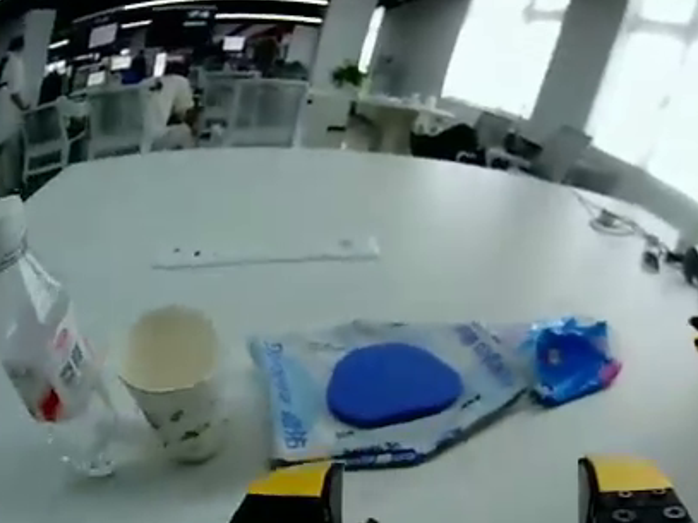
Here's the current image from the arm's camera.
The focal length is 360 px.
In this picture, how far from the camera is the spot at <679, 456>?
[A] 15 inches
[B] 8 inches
[B] 8 inches
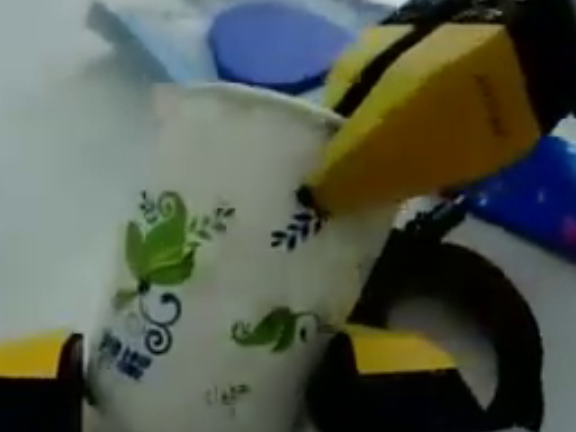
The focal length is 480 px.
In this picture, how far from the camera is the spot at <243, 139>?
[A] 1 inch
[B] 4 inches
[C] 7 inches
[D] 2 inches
[B] 4 inches
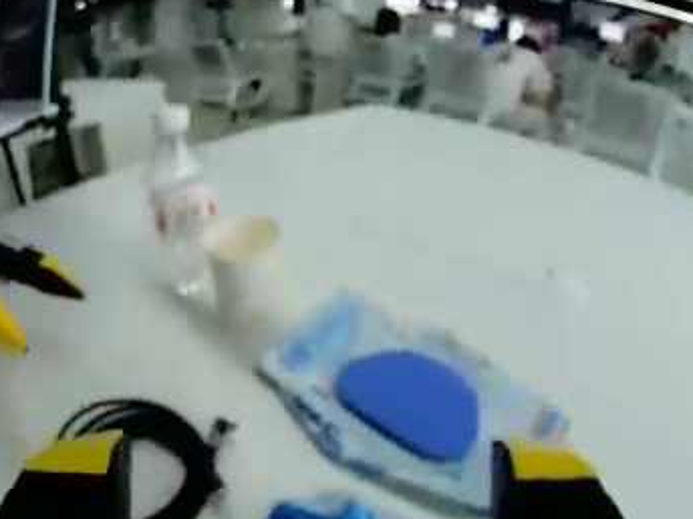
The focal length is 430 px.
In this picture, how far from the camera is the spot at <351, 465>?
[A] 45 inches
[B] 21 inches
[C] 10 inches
[C] 10 inches
